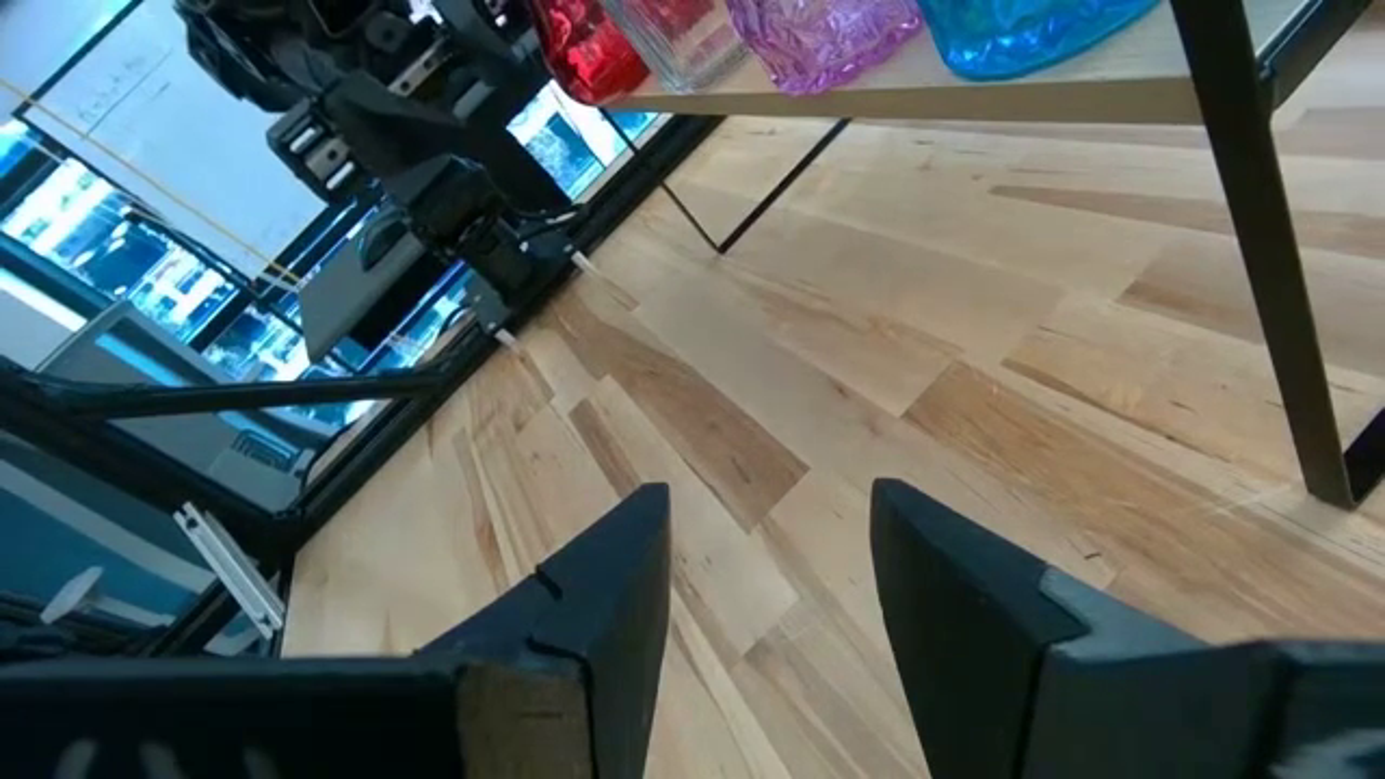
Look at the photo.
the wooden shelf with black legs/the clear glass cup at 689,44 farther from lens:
the clear glass cup
